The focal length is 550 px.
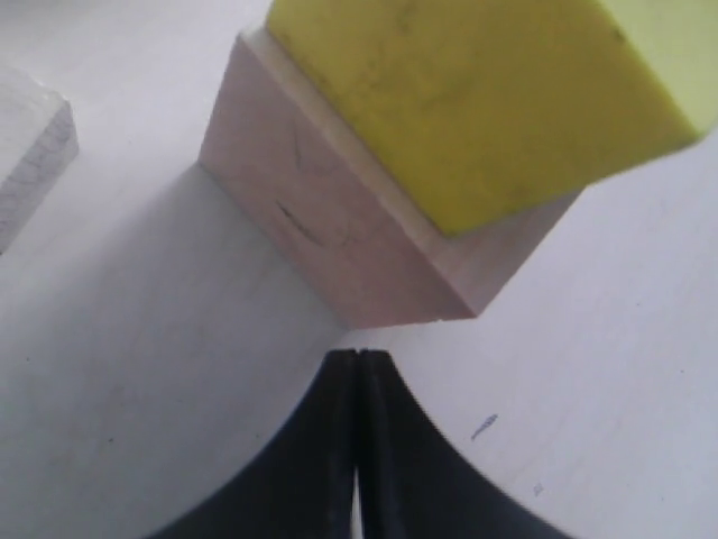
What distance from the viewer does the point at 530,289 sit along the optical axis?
22.7 centimetres

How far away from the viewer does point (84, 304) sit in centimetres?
16.5

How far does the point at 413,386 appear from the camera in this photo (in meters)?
0.199

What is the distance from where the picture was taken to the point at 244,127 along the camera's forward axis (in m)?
0.136

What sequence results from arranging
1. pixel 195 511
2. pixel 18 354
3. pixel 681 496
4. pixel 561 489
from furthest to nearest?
pixel 681 496, pixel 561 489, pixel 18 354, pixel 195 511

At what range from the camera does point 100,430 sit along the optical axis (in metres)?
0.160

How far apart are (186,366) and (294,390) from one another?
3.5 centimetres

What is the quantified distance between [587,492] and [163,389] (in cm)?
16.6

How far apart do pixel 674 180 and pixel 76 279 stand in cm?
26.5

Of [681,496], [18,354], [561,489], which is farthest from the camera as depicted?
[681,496]

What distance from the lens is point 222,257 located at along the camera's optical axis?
0.182 m

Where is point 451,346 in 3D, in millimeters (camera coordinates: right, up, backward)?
(36, -38, -208)

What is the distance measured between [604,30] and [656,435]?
0.224 meters

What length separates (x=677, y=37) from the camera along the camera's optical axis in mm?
70

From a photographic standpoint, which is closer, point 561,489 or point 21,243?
point 21,243

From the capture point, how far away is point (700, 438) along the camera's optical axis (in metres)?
0.246

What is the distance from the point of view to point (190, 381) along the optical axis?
171 millimetres

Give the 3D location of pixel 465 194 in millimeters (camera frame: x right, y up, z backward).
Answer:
(20, 9, -104)

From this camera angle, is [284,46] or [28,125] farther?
[28,125]

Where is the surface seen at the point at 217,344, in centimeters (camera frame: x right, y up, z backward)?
(-4.5, -3.2, -17.7)

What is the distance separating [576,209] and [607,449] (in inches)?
3.96

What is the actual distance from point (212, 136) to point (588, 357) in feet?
0.573

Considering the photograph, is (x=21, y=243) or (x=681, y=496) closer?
(x=21, y=243)
